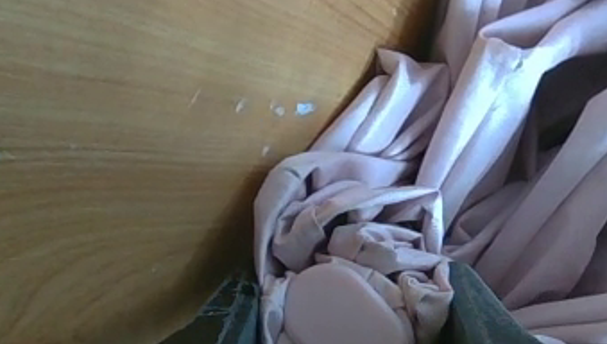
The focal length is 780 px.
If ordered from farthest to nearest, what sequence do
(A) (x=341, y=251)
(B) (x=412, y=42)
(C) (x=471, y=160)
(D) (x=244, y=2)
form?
(B) (x=412, y=42) > (C) (x=471, y=160) > (A) (x=341, y=251) > (D) (x=244, y=2)

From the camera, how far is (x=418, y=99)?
0.17m

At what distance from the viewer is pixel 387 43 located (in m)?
0.18

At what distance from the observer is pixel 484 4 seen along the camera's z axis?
174 millimetres

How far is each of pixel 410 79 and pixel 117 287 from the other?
8.1 cm

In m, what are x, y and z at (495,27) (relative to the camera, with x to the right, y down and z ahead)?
(0.043, -0.032, 0.171)

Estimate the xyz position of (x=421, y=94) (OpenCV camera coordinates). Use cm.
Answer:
(2.6, -1.7, 16.6)

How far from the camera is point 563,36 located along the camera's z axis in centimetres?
16.9

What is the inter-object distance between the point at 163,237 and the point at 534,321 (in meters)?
0.08

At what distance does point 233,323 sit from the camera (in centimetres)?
10.9

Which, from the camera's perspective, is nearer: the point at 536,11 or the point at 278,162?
the point at 278,162

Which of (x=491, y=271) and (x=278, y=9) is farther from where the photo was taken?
(x=491, y=271)

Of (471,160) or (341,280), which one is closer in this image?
(341,280)

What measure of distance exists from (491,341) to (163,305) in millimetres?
56

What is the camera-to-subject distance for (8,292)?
0.09m

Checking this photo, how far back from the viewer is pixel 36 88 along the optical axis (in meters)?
0.08

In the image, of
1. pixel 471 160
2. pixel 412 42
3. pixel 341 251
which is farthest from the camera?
pixel 412 42

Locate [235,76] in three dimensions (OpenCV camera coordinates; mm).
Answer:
(-10, -14, 118)

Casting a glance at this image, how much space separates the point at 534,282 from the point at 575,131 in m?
0.03

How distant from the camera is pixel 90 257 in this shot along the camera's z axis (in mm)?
104

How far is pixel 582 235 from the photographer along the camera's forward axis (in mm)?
160

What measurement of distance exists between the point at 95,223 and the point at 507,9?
0.383 feet
